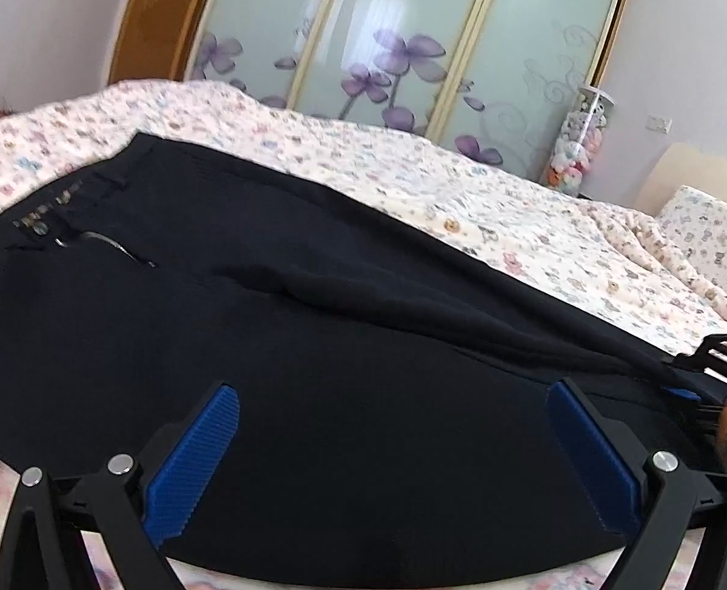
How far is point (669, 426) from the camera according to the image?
257 millimetres

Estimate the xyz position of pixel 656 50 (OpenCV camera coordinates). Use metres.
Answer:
(1.623, -1.381, 1.248)

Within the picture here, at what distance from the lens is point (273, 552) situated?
114mm

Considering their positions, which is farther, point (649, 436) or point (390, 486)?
point (649, 436)

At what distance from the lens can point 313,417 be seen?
0.584 ft

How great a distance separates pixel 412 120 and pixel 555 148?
2.889ft

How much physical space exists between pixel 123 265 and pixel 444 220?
1.432ft

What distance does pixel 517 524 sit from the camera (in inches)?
5.97

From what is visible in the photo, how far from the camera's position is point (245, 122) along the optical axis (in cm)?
76.7

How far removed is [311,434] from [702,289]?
3.553 ft

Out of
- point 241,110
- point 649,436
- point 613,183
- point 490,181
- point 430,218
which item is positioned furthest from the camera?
point 613,183

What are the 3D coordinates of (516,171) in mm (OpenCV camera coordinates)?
(968, -792, 2142)

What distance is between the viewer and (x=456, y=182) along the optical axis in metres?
0.989

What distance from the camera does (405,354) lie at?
0.246 meters

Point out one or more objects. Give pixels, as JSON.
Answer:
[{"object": "pale bear-print sheet", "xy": [456, 187]}, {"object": "glass-door wardrobe", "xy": [395, 6]}]

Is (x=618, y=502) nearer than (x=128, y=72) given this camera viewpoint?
Yes

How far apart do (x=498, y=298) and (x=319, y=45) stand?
2081 mm

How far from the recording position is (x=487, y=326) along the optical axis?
28.9cm
